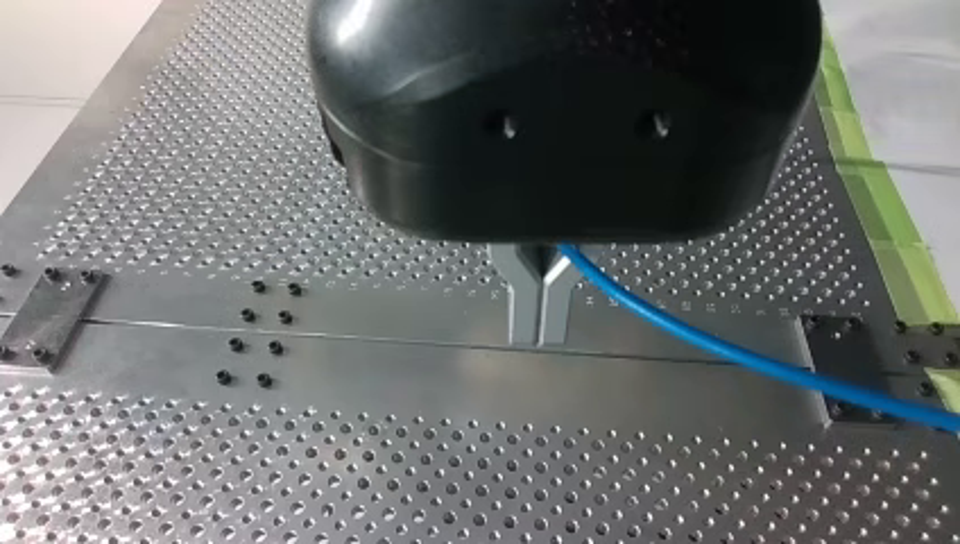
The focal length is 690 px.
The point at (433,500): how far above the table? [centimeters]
0.0 cm
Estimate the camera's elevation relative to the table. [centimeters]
43.8 cm
